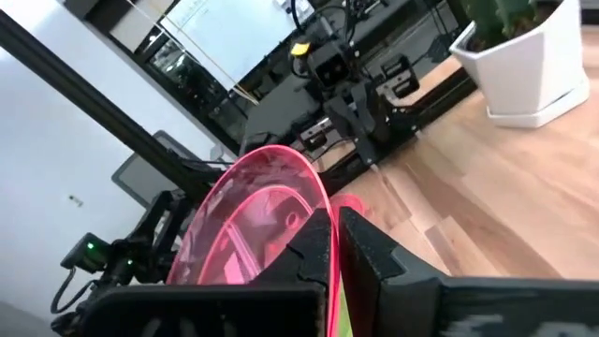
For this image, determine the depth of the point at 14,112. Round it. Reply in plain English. In camera coordinates, the point at 14,112 has a depth of 2.44 meters.
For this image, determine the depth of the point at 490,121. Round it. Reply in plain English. In camera coordinates, the point at 490,121 has a depth of 0.44 meters.
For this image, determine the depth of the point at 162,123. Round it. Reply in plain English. In camera coordinates, the point at 162,123 has a depth of 3.07 meters.
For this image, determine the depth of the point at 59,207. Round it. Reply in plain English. In camera coordinates, the point at 59,207 has a depth of 2.54 meters.
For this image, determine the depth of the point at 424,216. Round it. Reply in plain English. In camera coordinates, the point at 424,216 has a depth of 0.42 meters.
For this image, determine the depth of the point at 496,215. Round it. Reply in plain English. In camera coordinates, the point at 496,215 has a depth of 0.35 meters.
